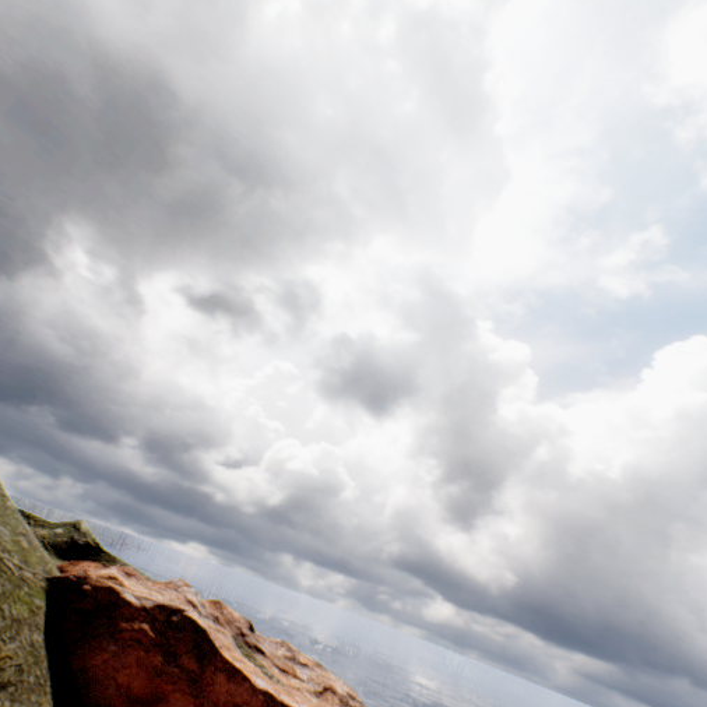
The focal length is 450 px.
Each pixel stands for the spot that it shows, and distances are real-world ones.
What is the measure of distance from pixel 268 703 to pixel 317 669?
83.4 ft

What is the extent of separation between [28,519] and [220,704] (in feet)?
119

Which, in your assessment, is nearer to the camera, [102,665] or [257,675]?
[102,665]

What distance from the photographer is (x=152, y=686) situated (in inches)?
1074

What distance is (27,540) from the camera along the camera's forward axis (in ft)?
100

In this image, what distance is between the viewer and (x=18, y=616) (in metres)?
25.4

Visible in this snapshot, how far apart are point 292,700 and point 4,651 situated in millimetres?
18460

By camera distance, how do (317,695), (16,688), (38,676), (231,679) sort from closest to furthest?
(16,688) → (38,676) → (231,679) → (317,695)

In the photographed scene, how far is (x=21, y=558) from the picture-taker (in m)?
28.8

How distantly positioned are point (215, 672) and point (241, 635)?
1842 centimetres

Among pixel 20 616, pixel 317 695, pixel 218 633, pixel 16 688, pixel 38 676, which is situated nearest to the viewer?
pixel 16 688

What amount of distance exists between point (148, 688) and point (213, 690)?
3927mm

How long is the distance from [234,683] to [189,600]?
13540 millimetres

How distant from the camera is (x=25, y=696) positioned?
22.5 meters

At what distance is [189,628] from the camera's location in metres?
29.7

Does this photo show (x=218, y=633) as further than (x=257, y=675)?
Yes

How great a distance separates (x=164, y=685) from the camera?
2742cm

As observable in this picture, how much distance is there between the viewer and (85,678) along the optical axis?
26.4 metres

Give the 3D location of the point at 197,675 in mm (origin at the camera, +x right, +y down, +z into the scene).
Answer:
(-10147, 21064, 28144)

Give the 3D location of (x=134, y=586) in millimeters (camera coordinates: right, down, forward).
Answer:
(-17402, 18645, 34812)

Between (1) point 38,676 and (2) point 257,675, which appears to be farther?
(2) point 257,675

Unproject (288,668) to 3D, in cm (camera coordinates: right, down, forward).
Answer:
(-700, 3402, 4641)

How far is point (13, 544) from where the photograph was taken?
2900cm
